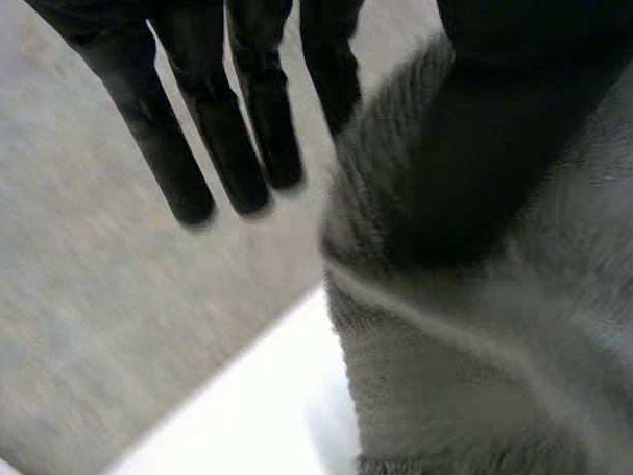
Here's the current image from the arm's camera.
Input: Tell me the distance from the camera to pixel <26, 197>.
A. 205.1 cm
B. 95.1 cm
C. 44.0 cm
Output: C.
Input: How much distance separates the camera from pixel <225, 284>?
A. 10.8 cm
B. 18.1 cm
C. 30.3 cm
D. 50.6 cm
Output: D.
Input: Give the depth of pixel <132, 348> relative to the camera.
A. 48.4 cm
B. 78.1 cm
C. 30.0 cm
Output: A.
Input: What's the camera depth reading for pixel <209, 422>?
A. 43.9 cm
B. 139.3 cm
C. 78.2 cm
Output: A.
Input: What's the camera's distance to pixel <62, 97>?
A. 44.0 cm
B. 144.4 cm
C. 65.4 cm
D. 97.1 cm
Output: A.
Input: How far is pixel <18, 87> from me, looking through this camera?
A. 42.8 cm
B. 19.7 cm
Output: A.
Input: How far does pixel <132, 417> lie from the point of view of this shot?
A. 30.0 cm
B. 49.1 cm
C. 11.2 cm
D. 18.4 cm
Output: B.
